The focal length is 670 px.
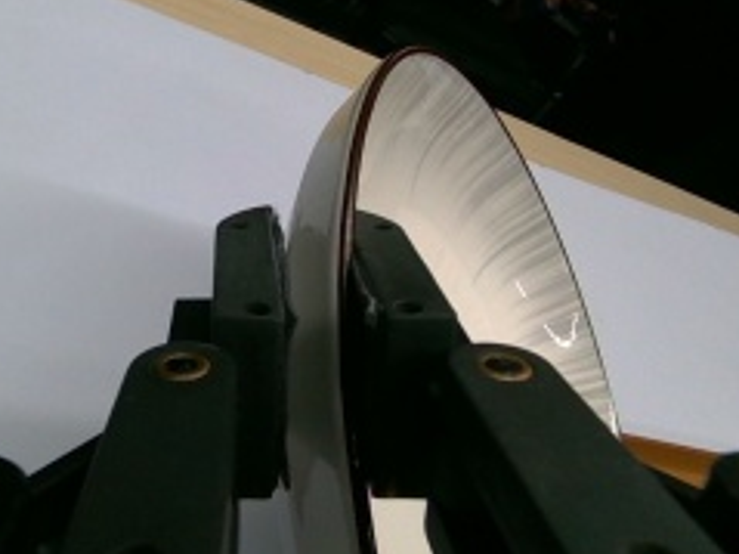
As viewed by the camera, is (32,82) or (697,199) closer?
(32,82)

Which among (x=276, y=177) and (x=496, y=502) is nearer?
(x=496, y=502)

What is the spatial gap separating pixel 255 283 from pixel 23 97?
0.228 metres

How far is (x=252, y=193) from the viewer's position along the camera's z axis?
12.12 inches

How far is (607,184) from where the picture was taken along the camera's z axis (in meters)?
0.627

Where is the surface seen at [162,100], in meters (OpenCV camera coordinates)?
(-0.100, -0.085, 0.312)

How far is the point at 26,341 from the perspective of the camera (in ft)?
0.640

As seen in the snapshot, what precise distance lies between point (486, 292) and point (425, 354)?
0.127 metres

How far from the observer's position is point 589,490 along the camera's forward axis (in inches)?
2.34

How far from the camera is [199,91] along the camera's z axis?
0.335m

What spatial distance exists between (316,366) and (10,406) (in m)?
0.134

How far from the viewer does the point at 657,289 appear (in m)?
0.490

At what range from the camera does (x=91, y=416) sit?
0.634 feet

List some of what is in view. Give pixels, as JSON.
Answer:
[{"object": "plate", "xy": [468, 187]}]

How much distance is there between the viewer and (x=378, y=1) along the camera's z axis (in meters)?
1.248

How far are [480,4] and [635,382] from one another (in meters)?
1.227

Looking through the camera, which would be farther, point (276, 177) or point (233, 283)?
point (276, 177)

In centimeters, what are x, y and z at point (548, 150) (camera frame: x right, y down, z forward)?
(14.9, -10.8, 60.2)
